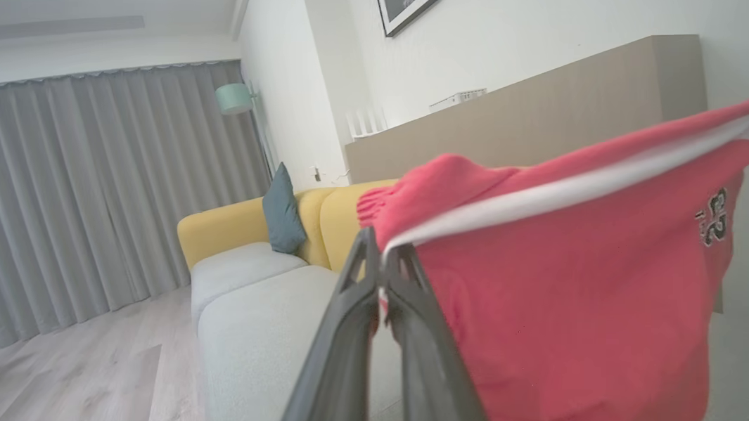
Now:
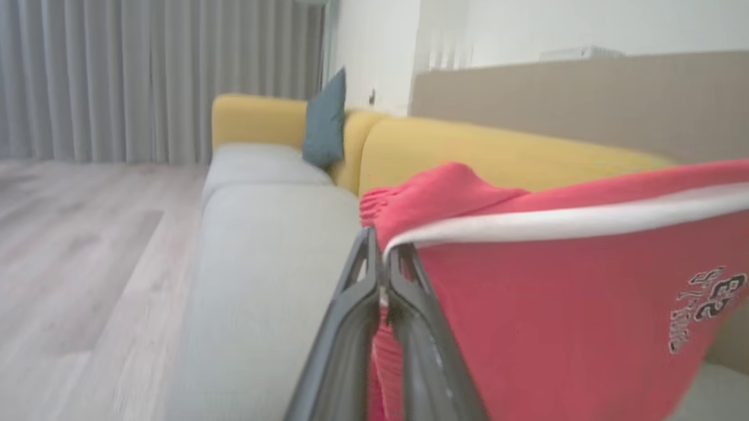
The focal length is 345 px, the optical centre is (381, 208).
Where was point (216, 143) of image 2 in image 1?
[190, 263]
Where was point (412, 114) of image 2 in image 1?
[353, 181]
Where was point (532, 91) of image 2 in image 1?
[430, 138]
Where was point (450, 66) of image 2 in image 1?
[370, 132]
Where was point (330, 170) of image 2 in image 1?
[300, 252]
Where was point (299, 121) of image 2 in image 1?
[260, 219]
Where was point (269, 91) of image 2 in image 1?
[226, 200]
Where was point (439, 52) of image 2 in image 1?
[356, 124]
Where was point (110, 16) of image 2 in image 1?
[60, 183]
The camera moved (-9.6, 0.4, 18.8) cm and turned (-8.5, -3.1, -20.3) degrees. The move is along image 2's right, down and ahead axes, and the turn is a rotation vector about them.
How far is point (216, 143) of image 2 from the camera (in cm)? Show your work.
In image 1: (190, 263)
Lens distortion: small
Corrected for the turn = (190, 263) rotated by (8.5, 3.1, 20.3) degrees = (215, 147)
Disparity in y = 147 − 143 = 4 px, too small to triangulate
Depth by eye ≈ 248.3 cm
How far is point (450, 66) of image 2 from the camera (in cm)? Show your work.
In image 1: (370, 132)
Lens distortion: small
Corrected for the turn = (370, 132) rotated by (8.5, 3.1, 20.3) degrees = (426, 81)
Disparity in x = 426 − 450 = -24 px
Pixels from centre = 426 − 381 = 45 px
Depth = (focal length × move right − pixels from centre × move ahead) ÷ disparity = (345 × (-9.6) − 45 × 18.8) ÷ (-24) = (-3312 − 846) ÷ (-24) = -4158 ÷ (-24) = 173.2 cm
